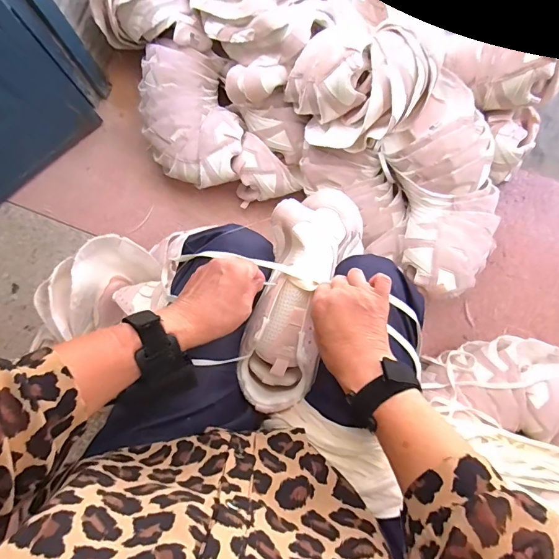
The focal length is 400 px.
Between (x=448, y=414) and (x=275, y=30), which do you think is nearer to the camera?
(x=448, y=414)

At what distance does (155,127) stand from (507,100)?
0.69 m

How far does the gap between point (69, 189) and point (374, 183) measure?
0.71 metres

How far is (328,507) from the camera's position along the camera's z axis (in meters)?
0.32

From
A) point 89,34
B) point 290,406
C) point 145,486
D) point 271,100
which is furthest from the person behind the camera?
point 89,34

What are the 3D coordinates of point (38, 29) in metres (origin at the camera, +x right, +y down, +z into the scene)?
(-0.454, -0.470, 0.750)

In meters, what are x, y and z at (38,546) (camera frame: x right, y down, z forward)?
(-0.116, 0.128, 0.191)

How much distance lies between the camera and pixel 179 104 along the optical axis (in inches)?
32.63

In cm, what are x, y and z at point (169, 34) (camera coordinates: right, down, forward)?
(-22.9, -50.9, 82.9)

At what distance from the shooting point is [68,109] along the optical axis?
87.2 cm

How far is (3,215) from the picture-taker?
937mm

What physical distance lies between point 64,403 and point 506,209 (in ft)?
3.14

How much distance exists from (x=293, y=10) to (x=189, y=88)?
0.838 ft

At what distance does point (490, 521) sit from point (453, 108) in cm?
70.6

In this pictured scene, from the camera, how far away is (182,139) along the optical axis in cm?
83.6

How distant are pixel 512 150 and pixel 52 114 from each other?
943mm

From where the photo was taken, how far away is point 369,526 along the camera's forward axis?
30.3 centimetres

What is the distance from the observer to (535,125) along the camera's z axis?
2.486 ft

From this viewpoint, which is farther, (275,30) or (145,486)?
(275,30)

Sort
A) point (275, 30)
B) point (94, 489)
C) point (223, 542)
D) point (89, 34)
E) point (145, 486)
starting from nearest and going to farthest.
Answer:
point (223, 542) < point (94, 489) < point (145, 486) < point (275, 30) < point (89, 34)

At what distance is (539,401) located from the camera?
718 millimetres

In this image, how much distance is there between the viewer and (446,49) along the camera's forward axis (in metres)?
0.75

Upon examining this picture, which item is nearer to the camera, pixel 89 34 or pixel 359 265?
pixel 359 265
